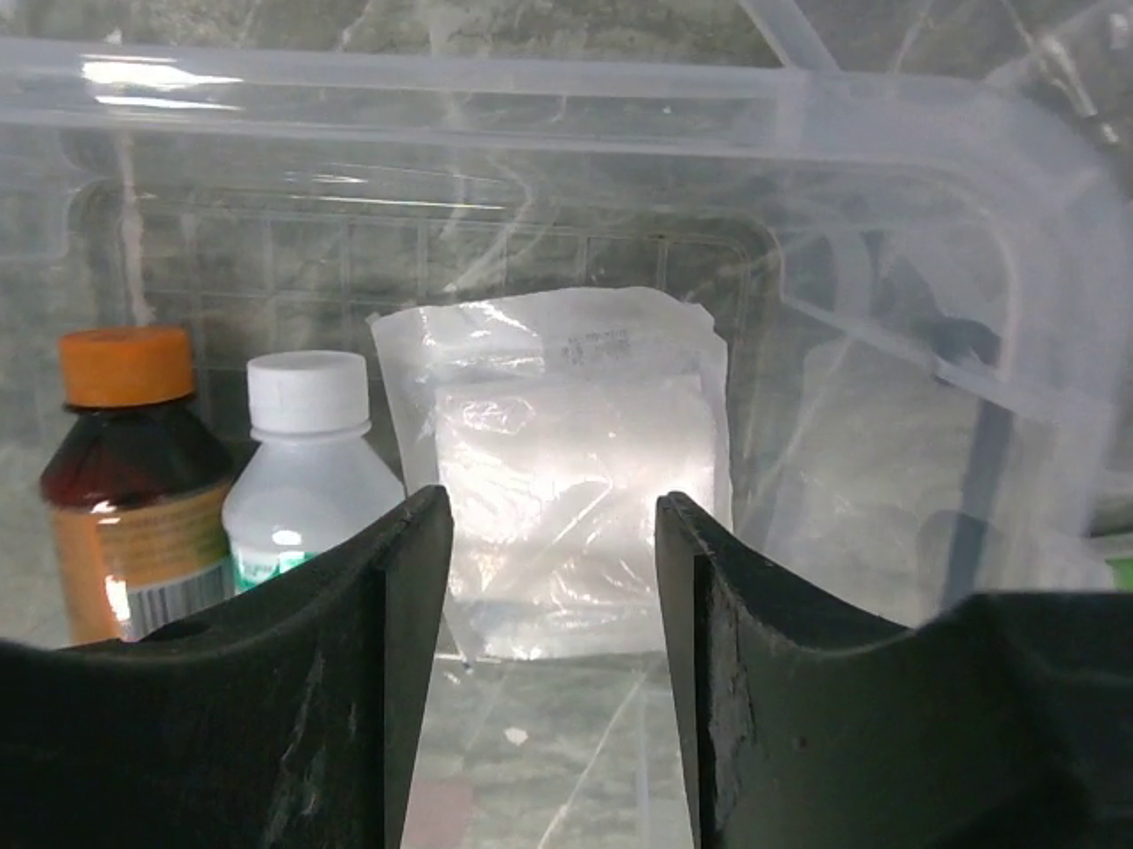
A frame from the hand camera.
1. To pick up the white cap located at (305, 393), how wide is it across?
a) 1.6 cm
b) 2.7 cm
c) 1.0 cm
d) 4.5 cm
b)
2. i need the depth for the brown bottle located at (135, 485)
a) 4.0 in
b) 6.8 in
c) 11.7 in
b)
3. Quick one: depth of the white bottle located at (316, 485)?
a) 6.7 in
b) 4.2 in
a)
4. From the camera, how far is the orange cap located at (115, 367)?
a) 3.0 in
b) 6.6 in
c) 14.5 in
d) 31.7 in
b)
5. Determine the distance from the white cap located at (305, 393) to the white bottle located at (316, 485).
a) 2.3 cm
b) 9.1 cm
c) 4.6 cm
a)
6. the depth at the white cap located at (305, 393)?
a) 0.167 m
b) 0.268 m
a)
